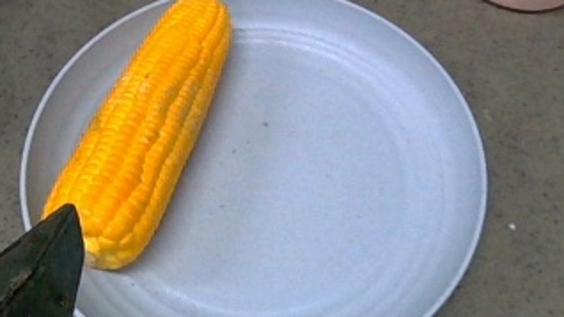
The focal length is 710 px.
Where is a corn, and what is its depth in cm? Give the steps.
Position in the image: (121, 172)
Opposite edges: (102, 106), (191, 150)
Apparent size = √((191 - 102)² + (150 - 106)²) = 99 px
True size ≈ 4.6 cm
Distance = focal length · true size / apparent size = 710 · 4.6 / 99 = 33.0 cm
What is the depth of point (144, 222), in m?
0.304
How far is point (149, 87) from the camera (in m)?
0.334
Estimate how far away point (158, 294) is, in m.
0.317
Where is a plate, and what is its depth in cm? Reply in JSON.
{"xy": [320, 232], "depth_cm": 34.2}
